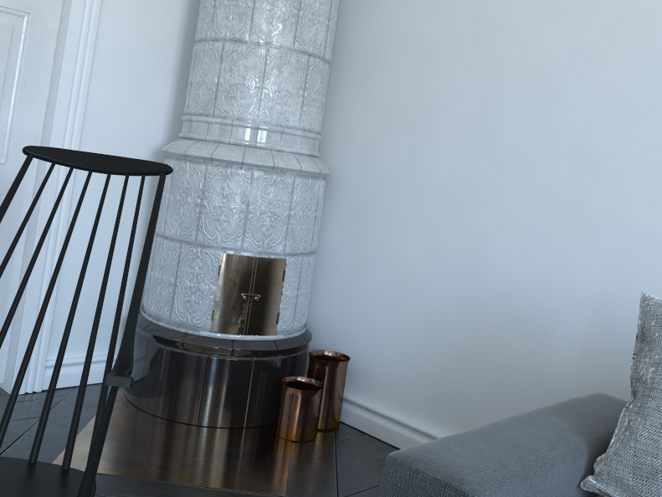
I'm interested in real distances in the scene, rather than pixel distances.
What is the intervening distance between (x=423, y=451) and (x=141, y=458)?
131 cm

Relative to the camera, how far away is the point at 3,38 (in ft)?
9.11

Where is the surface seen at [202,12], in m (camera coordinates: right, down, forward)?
(-0.55, -0.99, 3.02)

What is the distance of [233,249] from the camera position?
292 cm

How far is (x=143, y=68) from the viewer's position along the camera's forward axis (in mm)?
3163

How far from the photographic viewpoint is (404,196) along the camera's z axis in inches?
120

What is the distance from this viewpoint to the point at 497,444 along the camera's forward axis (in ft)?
5.64

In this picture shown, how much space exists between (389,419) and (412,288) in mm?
528

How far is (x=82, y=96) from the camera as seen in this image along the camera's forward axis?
2965 mm

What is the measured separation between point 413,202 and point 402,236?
0.15 meters

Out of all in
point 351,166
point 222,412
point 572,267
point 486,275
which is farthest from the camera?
point 351,166

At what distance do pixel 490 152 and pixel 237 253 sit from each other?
105 cm

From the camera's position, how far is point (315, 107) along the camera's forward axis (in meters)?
3.06

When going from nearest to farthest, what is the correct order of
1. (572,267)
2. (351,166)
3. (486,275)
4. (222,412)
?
(572,267) < (486,275) < (222,412) < (351,166)

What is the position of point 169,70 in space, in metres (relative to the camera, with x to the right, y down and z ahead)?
(-0.73, -0.80, 3.26)

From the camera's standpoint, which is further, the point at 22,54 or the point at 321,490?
the point at 22,54

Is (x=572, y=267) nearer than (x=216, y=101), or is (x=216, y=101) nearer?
(x=572, y=267)

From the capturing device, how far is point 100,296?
1.83 metres

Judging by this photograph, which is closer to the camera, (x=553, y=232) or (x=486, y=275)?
(x=553, y=232)

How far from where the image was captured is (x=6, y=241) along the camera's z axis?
9.70ft

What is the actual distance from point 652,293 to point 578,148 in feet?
1.75

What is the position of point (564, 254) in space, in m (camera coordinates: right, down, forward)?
(0.81, 0.02, 2.55)

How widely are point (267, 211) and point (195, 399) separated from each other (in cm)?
77
